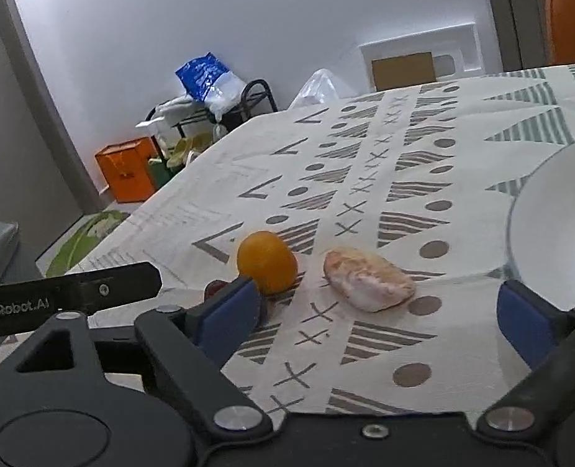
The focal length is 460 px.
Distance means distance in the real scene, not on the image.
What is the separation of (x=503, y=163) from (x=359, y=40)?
1.539 meters

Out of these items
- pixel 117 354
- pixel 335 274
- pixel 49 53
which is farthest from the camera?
pixel 49 53

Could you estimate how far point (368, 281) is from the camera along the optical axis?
9.97 inches

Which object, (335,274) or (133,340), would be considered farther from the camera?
(335,274)

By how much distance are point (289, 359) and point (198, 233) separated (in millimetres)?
179

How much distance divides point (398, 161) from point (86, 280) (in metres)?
0.269

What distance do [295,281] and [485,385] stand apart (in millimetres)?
150

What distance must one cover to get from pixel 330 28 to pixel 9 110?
6.309ft

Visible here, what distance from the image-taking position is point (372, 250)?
299 millimetres

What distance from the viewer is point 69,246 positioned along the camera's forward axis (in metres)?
2.466

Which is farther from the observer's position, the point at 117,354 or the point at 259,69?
the point at 259,69

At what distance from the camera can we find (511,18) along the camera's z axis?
4.497ft

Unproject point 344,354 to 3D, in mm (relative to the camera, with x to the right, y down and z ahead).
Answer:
(29, 64, 239)

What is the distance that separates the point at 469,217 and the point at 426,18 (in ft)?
4.951

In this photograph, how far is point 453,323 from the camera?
0.224 metres

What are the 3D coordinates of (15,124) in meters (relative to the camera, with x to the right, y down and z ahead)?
(-1.640, -0.567, 2.354)

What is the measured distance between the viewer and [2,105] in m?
2.262

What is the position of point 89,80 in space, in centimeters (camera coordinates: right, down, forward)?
(-118.7, -83.5, 242.9)

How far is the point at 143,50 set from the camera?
2.145 meters

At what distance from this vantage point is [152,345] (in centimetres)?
8.3

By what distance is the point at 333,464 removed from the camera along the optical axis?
5.3 cm

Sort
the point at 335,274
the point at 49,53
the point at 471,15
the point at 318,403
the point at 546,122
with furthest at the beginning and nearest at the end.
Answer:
the point at 49,53 > the point at 471,15 > the point at 546,122 > the point at 335,274 > the point at 318,403

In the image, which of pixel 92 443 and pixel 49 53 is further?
pixel 49 53
